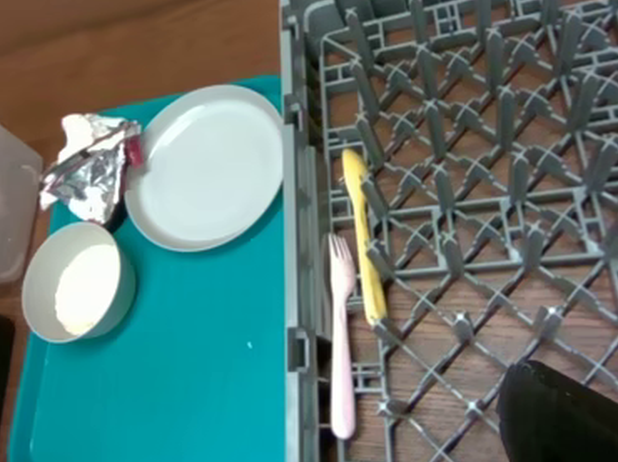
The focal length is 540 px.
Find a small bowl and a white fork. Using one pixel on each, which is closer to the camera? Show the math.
Small bowl: at (81, 239), depth ≈ 57.3 cm
White fork: at (341, 264), depth ≈ 44.2 cm
Depths: 44.2 < 57.3
Closer to the camera: white fork
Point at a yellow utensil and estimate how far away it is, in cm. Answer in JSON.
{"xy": [356, 169], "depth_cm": 46.4}
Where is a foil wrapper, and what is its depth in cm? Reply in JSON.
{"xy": [86, 175], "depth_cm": 58.8}
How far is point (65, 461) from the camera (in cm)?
50.8
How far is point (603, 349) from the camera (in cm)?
36.9
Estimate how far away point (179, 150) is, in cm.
59.6
